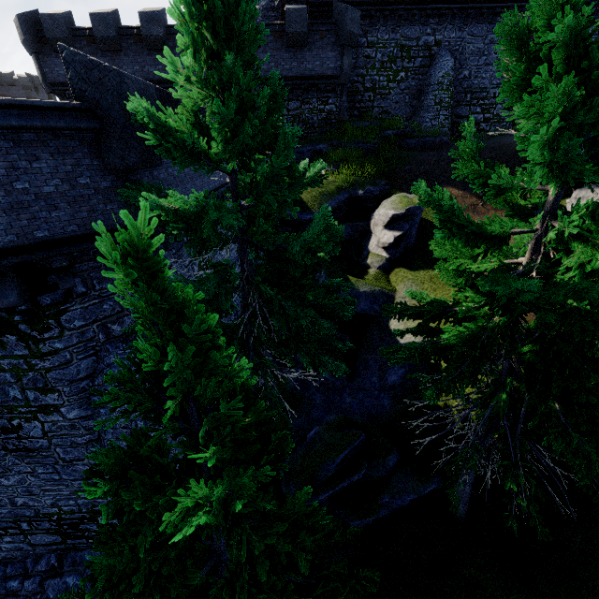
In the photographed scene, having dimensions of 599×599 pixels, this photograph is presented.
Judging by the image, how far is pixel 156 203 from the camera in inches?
191

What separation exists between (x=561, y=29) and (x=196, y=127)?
247 inches

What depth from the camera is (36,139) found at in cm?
591

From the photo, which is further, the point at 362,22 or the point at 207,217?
the point at 362,22

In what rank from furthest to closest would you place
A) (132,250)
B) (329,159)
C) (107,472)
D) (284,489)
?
(329,159), (284,489), (107,472), (132,250)

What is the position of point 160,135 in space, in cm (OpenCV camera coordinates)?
(-254, -300, 548)

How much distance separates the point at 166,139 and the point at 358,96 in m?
23.7

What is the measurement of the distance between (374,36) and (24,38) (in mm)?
23140

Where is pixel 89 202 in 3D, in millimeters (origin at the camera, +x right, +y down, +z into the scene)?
(-4788, -2207, 6824)

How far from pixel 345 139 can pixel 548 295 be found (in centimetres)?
1862

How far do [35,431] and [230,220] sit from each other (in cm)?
904

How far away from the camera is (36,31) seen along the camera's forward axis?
19.0 m

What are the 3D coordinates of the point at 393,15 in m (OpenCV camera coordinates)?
(6.73, -20.33, 21.44)

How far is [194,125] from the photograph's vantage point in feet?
21.9

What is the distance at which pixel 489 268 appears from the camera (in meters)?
6.20

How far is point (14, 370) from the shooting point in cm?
775

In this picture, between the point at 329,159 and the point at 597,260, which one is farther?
the point at 329,159

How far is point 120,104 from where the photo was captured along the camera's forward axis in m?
6.28

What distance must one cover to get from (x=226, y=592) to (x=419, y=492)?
629 cm

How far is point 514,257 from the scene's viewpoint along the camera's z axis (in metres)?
5.66

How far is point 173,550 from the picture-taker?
3.56 m

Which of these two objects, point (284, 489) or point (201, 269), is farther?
point (201, 269)

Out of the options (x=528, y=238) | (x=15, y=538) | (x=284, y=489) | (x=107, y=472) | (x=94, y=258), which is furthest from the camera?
(x=15, y=538)
